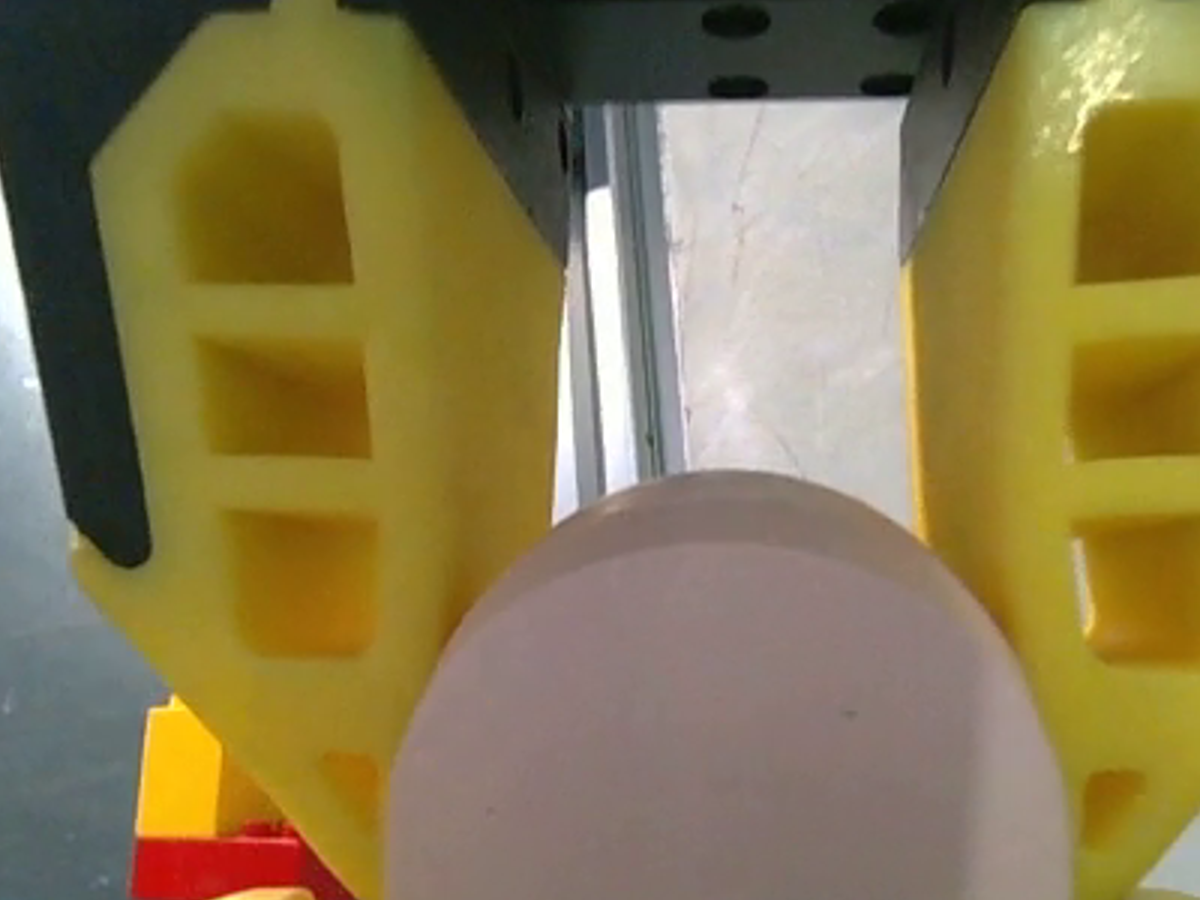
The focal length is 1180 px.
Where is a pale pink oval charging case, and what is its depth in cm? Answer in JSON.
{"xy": [724, 865], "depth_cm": 6.5}
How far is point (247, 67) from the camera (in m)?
0.066
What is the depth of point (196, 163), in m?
0.068
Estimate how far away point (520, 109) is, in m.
0.101
